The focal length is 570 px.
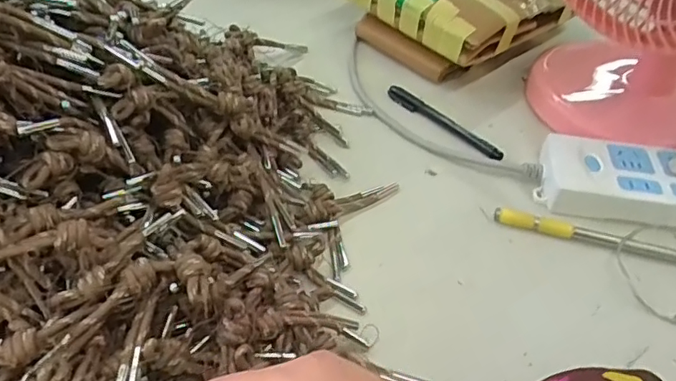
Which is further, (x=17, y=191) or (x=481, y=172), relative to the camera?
(x=481, y=172)

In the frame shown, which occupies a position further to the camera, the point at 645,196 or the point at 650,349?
the point at 645,196

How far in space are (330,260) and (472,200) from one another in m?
0.135

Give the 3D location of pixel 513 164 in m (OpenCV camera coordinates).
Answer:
(0.152, -0.022, 0.492)

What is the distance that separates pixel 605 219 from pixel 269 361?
0.289 metres

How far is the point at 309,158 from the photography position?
0.494m

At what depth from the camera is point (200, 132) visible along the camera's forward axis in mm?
422

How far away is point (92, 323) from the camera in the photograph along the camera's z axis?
298mm

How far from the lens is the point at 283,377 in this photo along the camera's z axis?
0.227 m

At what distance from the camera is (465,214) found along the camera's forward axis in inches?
18.16

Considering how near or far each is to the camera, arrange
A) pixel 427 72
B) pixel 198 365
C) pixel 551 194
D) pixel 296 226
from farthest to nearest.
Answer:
pixel 427 72 > pixel 551 194 > pixel 296 226 > pixel 198 365

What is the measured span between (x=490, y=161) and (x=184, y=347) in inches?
12.15

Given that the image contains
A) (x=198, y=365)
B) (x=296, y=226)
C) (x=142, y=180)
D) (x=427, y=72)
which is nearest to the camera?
(x=198, y=365)

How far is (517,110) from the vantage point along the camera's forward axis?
56.3 centimetres

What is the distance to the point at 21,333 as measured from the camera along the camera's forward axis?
284mm

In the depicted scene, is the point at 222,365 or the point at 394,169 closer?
the point at 222,365

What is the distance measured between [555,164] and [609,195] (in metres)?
0.049

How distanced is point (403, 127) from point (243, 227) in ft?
0.646

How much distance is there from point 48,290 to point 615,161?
1.401 ft

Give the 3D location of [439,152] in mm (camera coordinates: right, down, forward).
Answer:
(91, -34, 510)

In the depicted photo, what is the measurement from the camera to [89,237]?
0.988ft

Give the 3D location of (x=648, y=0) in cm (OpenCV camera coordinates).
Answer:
(26.3, -16.1, 47.2)

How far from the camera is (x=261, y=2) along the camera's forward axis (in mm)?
806
